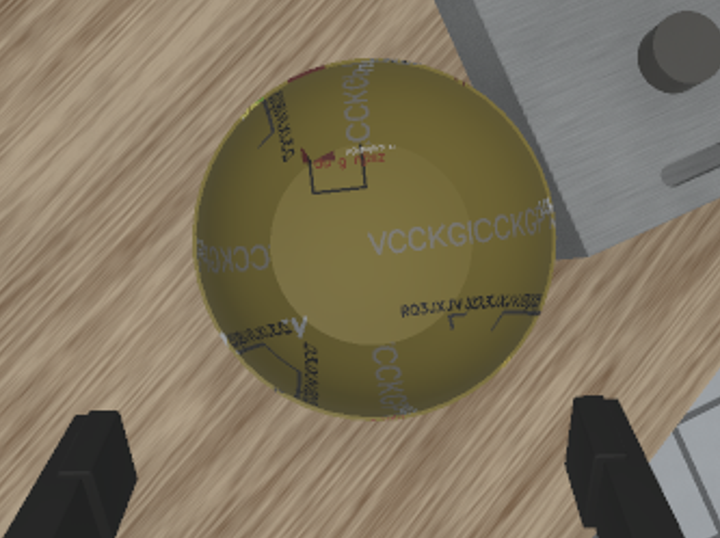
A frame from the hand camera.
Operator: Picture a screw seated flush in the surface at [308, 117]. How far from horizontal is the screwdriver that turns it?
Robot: 26°
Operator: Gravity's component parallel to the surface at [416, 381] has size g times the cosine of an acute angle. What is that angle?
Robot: 23°
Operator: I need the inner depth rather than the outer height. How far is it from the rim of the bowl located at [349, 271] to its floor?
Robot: 4.7 cm
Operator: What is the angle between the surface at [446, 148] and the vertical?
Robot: 36°
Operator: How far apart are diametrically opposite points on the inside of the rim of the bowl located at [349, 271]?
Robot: 11.7 cm
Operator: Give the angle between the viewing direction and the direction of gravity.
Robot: 1°
